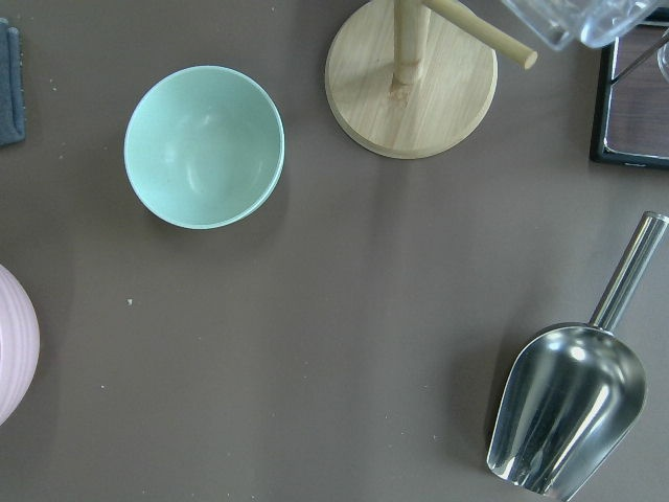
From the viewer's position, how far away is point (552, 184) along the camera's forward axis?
414 mm

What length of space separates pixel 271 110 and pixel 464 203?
0.182 metres

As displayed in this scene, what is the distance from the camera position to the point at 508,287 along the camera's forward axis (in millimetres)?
412

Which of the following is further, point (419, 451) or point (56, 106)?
point (56, 106)

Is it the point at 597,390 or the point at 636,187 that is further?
the point at 636,187

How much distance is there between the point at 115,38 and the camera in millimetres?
468

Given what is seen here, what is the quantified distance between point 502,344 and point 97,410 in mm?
369

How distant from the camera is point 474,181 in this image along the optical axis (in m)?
0.422

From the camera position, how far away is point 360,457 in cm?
41.7

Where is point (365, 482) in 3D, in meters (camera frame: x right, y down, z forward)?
(0.025, 0.200, 0.415)

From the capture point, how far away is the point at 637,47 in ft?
1.346

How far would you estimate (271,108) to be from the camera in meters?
0.387

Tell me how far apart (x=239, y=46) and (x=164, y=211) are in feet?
0.578

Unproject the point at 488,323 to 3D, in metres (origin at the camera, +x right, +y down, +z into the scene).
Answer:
(0.130, 0.063, 0.412)

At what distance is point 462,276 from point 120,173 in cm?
33.0

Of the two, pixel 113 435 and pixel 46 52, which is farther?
pixel 46 52

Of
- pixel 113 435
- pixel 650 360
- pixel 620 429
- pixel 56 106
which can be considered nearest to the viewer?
pixel 620 429

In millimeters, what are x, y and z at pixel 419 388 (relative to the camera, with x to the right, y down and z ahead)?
(72, 119, 415)

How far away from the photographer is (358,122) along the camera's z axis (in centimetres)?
42.5

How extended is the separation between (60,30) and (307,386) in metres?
0.421

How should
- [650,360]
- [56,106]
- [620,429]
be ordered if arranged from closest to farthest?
[620,429]
[650,360]
[56,106]

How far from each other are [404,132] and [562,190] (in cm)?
14.4

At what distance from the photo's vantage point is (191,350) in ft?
1.441
